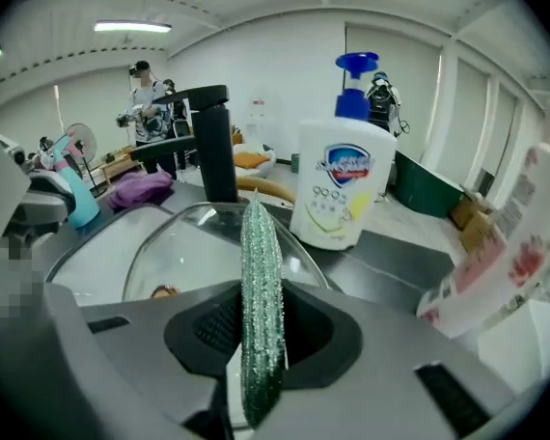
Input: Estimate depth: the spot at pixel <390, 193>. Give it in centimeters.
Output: around 193.3 cm
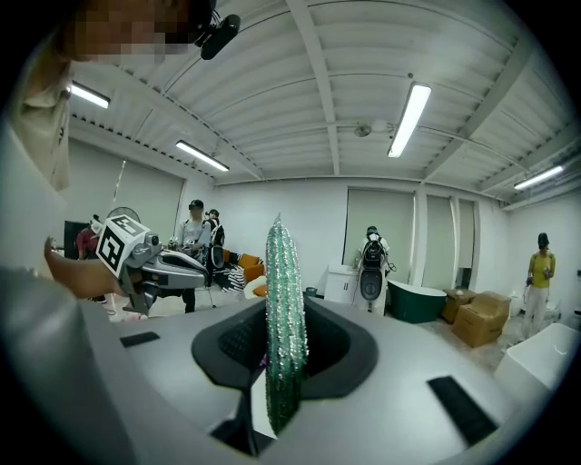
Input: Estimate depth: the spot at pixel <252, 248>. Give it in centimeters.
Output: around 349.9 cm
